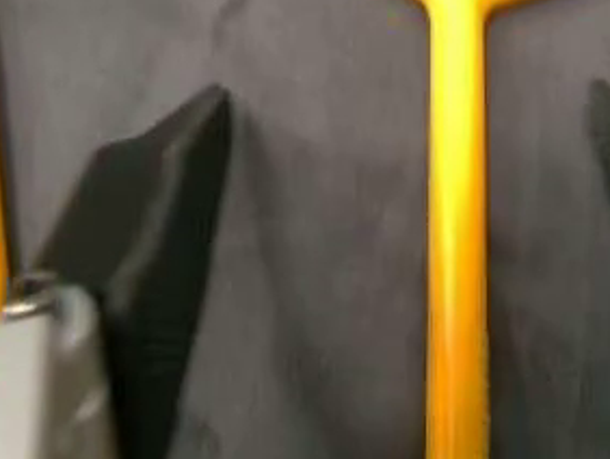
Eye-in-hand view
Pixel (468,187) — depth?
Relative to the camera, pixel (468,187) sits at a depth of 140 millimetres.
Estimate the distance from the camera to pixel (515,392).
The camera sees pixel (515,392) at a depth of 141 millimetres.
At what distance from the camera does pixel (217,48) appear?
The distance between the lens and pixel (217,48) is 151 millimetres.
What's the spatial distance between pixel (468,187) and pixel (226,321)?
The distance from pixel (468,187) to pixel (226,321) is 53 millimetres.
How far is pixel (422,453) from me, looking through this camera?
The picture puts pixel (422,453) at a depth of 142 millimetres.
